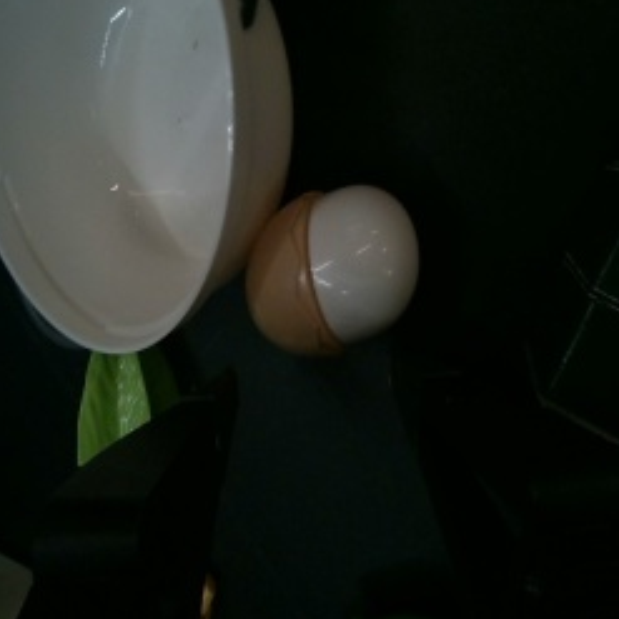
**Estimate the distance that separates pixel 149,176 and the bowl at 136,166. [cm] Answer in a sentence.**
That's roughly 0.8 centimeters.

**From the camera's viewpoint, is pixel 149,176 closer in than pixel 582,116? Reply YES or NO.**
NO.

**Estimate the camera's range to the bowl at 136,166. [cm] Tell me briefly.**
18.6 centimeters.

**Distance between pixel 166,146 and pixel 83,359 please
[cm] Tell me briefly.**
Roughly 12.0 centimeters in a straight line.

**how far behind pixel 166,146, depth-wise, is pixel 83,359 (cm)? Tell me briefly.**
Just about 5.6 centimeters.

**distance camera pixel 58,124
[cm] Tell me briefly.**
Roughly 17.8 centimeters from the viewpoint.

